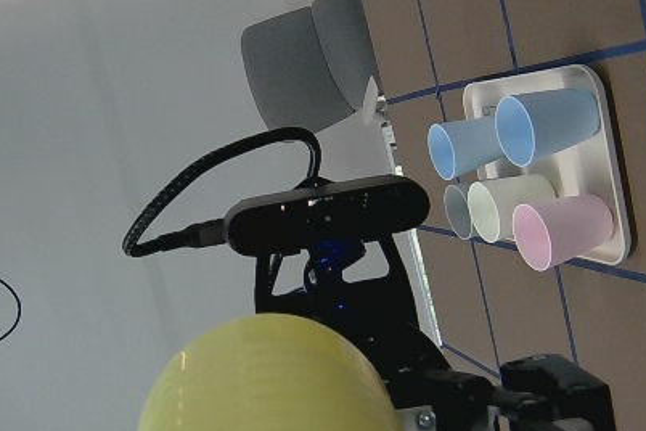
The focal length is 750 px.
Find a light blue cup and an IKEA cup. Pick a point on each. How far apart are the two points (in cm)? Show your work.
Light blue cup: pixel (463, 147), depth: about 96.2 cm
IKEA cup: pixel (495, 198), depth: about 90.3 cm
Offset in the image plane: about 7.2 cm
Depth offset = 96.2 - 90.3 = 5.9 cm
Straight-line distance = sqrt(offset in the image plane^2 + depth offset^2) = sqrt(7.2^2 + 5.9^2) = 9.3 cm
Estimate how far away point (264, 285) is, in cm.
37.2
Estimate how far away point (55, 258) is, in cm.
225.2
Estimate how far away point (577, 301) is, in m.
0.930
